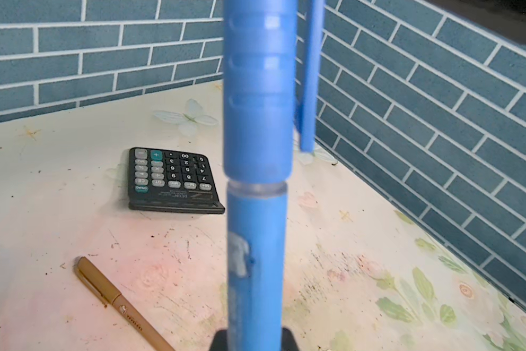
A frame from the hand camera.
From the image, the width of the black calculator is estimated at 4.5 in.
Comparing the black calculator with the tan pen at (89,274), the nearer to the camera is the tan pen.
